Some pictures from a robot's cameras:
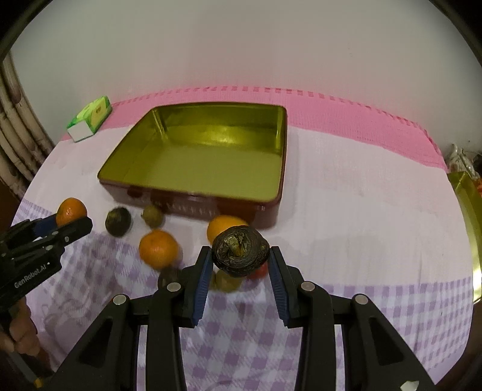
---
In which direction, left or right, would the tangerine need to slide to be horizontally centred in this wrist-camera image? Right.
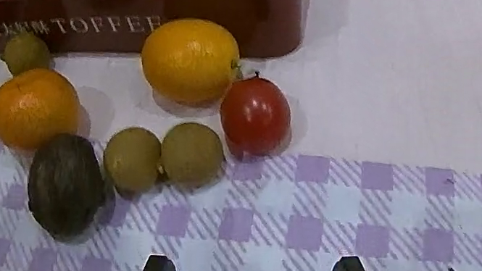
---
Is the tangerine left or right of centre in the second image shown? Left.
